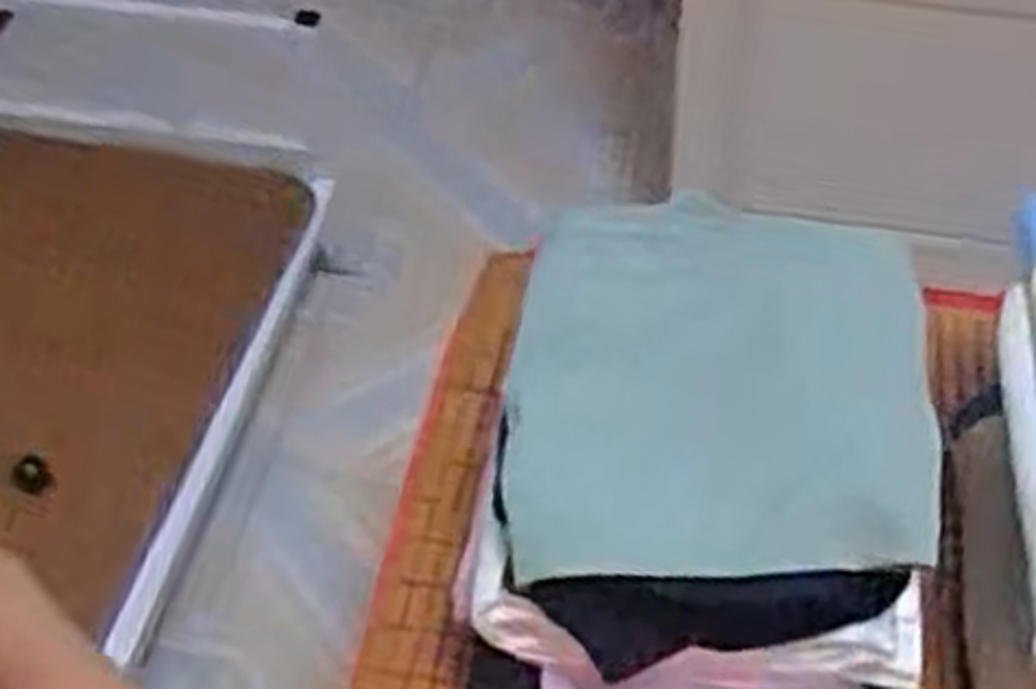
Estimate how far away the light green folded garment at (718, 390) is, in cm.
91.8
